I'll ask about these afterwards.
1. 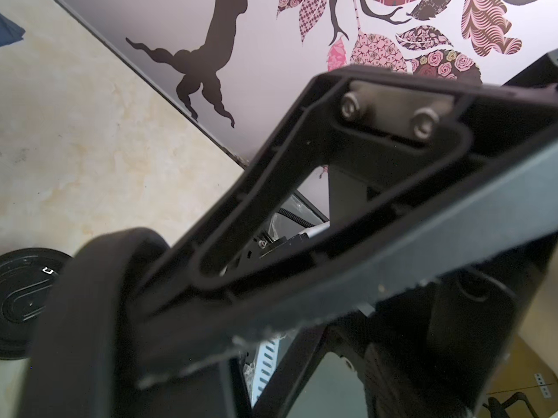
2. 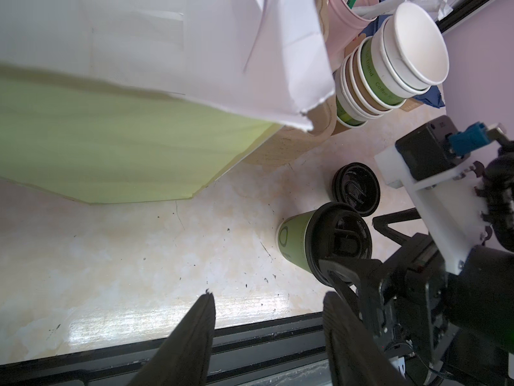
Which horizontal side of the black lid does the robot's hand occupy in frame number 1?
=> right
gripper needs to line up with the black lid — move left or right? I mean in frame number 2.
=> right
